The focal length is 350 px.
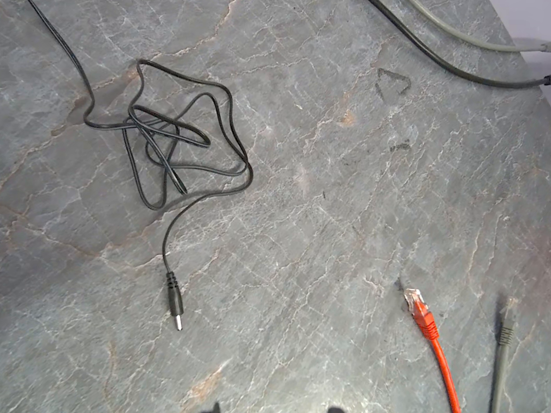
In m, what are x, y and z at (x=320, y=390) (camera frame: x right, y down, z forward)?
(0.032, 0.125, 0.248)

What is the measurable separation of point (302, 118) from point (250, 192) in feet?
0.27

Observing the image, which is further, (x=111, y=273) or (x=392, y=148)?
(x=392, y=148)

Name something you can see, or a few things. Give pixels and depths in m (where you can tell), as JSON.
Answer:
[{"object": "tangled adapter cord", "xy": [181, 140]}, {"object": "black barrel plug", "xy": [174, 301], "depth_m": 0.218}]

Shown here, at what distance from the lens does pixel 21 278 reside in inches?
7.77

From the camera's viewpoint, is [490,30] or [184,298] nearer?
[184,298]

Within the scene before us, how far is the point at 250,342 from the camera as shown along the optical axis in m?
0.24

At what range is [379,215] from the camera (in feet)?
1.03

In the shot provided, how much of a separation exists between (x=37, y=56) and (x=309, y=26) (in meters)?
0.23

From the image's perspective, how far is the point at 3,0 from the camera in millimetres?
239

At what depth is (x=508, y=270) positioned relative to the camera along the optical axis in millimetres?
358

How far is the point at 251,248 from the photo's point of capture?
258mm

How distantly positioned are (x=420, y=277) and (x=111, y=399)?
0.26 meters

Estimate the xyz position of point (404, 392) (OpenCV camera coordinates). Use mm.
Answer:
(102, 139, 274)

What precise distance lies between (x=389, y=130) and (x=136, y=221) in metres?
0.24

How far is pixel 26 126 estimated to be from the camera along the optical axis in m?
0.22

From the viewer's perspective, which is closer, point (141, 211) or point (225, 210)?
point (141, 211)

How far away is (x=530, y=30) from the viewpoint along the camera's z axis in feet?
1.70
